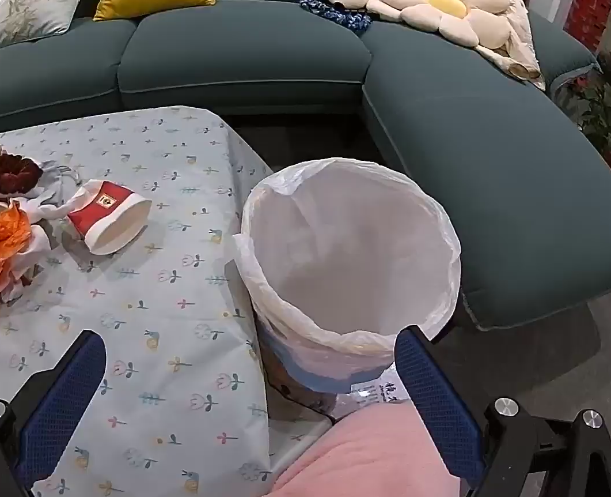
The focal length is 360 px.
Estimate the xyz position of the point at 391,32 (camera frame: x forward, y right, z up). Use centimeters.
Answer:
(100.0, 30.7, 69.6)

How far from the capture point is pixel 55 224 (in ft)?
1.19

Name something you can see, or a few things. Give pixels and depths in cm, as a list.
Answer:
- white bag (350, 262): 55.9 cm

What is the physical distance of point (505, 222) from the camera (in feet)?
1.89

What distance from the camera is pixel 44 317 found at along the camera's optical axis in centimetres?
29.4

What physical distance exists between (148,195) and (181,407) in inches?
10.38

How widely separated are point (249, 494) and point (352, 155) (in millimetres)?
1130

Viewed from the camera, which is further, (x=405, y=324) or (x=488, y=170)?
(x=488, y=170)

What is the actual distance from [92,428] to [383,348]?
27.3cm

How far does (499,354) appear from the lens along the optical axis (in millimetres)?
857

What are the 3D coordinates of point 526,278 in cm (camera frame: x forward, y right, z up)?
(53.4, 38.7, -5.4)

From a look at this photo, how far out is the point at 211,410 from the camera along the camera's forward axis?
0.919 ft

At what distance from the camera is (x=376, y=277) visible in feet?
1.77

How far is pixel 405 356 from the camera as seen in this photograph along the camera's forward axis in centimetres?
10.9

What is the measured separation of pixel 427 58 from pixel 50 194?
990 mm

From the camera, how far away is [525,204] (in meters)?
0.60

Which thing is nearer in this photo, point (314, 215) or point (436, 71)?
point (314, 215)

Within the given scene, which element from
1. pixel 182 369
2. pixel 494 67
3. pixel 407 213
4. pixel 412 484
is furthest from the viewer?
pixel 494 67
